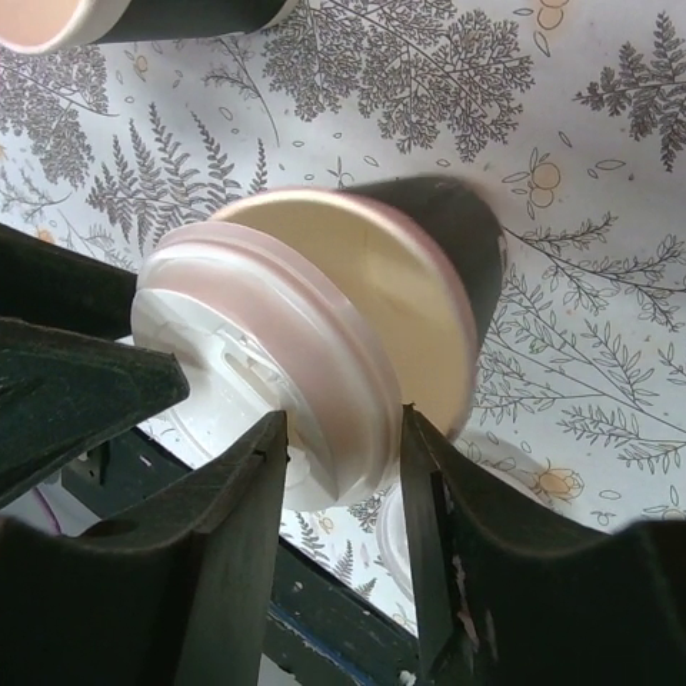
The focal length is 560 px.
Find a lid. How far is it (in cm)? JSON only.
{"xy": [263, 335], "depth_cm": 12.9}
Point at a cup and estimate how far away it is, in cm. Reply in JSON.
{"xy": [30, 27], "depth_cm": 16.9}
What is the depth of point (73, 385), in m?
0.133
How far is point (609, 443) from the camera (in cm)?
23.3
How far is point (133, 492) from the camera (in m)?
0.452
